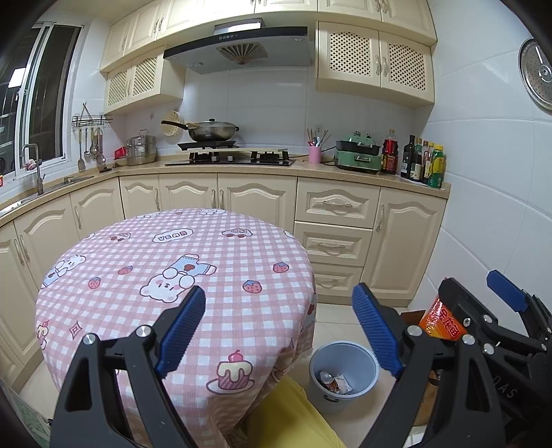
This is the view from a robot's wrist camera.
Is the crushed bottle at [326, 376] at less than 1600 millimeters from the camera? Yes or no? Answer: Yes.
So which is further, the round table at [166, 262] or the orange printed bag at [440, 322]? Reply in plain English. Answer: The orange printed bag sits farther back.
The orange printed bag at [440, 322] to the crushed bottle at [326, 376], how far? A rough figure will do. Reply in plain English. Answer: Looks like 557 millimeters.
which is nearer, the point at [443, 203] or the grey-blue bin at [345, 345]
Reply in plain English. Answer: That would be the grey-blue bin at [345, 345].
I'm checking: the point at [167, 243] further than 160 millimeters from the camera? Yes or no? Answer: Yes.
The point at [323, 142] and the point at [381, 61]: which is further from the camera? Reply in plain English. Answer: Looks like the point at [323, 142].
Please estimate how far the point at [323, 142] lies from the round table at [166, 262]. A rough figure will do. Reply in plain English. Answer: It's about 1302 millimeters.
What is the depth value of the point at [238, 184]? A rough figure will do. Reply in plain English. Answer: Its depth is about 1024 millimeters.
